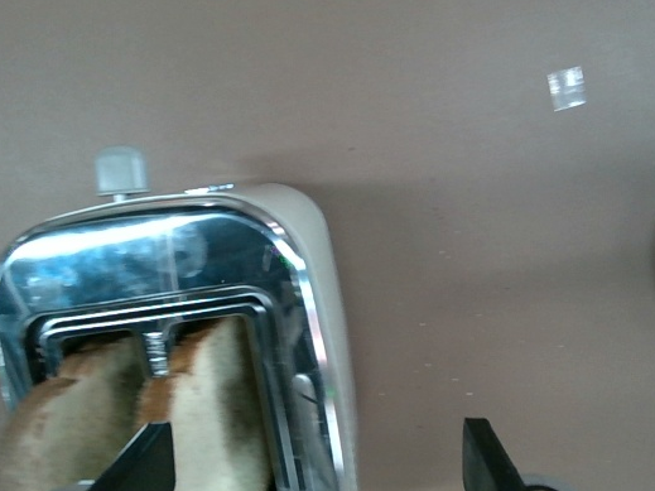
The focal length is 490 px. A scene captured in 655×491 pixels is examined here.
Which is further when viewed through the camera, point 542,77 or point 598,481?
point 598,481

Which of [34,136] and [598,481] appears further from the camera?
[598,481]

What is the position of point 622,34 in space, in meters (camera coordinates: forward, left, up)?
(0.368, -0.230, 0.165)

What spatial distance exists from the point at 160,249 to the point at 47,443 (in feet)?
0.28

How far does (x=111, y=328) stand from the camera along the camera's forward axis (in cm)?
22.4

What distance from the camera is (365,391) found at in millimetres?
419

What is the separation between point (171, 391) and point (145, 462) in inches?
2.76

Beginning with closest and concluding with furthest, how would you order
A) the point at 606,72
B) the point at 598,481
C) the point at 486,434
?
the point at 486,434 → the point at 606,72 → the point at 598,481

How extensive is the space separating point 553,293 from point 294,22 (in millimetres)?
302

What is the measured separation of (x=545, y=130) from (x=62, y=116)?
0.38 metres

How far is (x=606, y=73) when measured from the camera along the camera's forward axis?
0.37 metres

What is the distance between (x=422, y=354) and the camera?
0.41 m

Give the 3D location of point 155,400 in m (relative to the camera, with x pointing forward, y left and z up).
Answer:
(0.198, 0.069, -0.062)

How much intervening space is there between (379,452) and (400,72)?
0.32m

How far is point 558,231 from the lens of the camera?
1.288ft

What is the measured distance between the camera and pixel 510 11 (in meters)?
0.37

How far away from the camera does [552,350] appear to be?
409 mm

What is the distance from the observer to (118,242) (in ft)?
0.71

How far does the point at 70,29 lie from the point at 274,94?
0.16 meters

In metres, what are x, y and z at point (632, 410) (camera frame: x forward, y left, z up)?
(0.415, -0.270, -0.146)

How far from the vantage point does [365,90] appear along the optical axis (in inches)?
14.95

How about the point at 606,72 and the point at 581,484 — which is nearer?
the point at 606,72

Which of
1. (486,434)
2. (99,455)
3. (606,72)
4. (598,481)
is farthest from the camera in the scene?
(598,481)
